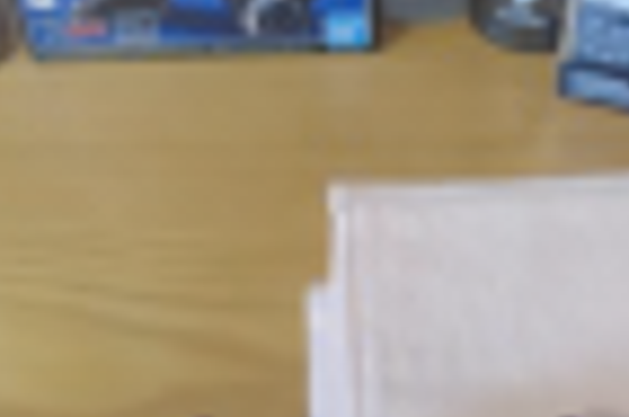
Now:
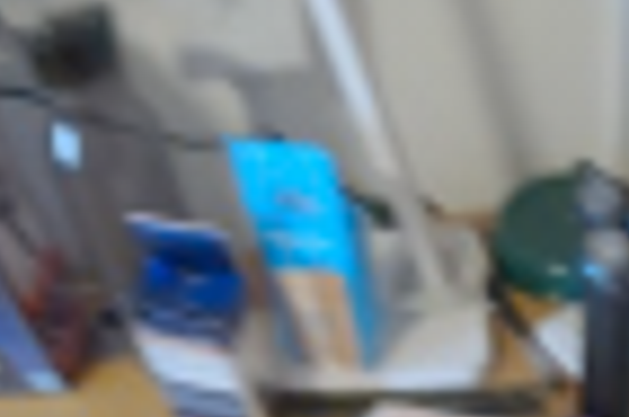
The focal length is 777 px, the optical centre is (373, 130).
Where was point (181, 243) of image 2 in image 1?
out of view
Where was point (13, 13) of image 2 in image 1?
out of view
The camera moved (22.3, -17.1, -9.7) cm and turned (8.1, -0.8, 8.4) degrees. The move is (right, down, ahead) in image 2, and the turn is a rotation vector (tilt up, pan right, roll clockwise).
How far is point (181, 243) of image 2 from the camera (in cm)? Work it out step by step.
In image 1: out of view, so can't triangulate
Depth ≈ 41.4 cm
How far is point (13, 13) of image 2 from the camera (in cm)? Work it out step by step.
In image 1: out of view, so can't triangulate
Depth ≈ 53.3 cm
